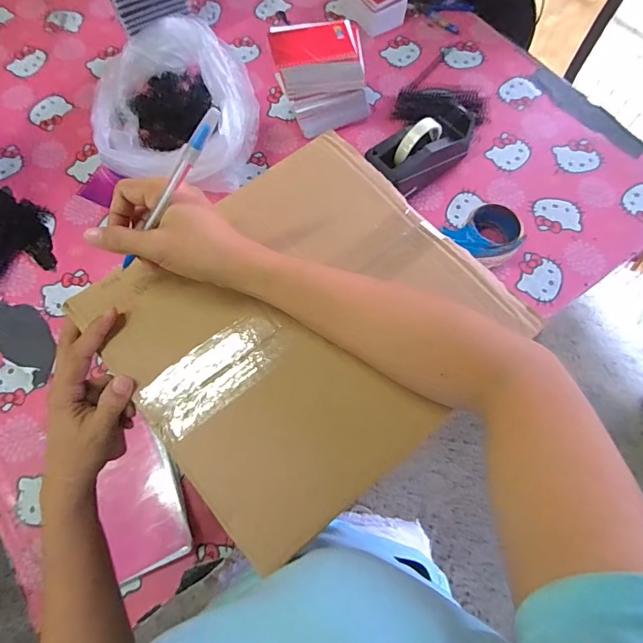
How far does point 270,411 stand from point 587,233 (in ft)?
2.294

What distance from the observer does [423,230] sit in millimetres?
388

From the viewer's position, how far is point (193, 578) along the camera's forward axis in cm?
56.4

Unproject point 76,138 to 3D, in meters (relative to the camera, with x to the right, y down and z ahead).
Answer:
(-0.484, -0.362, 0.846)

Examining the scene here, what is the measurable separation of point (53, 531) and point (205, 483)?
0.140 meters

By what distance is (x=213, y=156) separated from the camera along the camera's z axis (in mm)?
704

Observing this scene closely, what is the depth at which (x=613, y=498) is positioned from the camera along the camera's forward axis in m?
0.222

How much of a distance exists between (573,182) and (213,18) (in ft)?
2.826

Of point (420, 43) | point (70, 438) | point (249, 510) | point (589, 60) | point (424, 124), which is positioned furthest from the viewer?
point (589, 60)

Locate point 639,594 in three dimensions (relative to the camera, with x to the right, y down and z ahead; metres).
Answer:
(0.125, 0.107, 0.168)

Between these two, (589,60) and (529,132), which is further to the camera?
(589,60)

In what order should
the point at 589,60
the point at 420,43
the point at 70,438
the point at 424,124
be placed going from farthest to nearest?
the point at 589,60 > the point at 420,43 > the point at 424,124 > the point at 70,438

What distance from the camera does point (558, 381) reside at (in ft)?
0.880

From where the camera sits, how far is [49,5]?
101.3 centimetres

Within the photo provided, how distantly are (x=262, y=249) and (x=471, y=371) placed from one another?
171mm

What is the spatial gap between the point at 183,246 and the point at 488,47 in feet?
3.126

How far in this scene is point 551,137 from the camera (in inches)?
32.97

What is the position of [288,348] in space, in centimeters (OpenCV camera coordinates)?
(-2.7, 2.2, 34.5)

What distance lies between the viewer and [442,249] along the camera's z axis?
378mm

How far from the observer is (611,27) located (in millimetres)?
1372

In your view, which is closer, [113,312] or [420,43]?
[113,312]

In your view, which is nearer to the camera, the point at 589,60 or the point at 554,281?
the point at 554,281

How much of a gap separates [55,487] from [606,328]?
2040mm
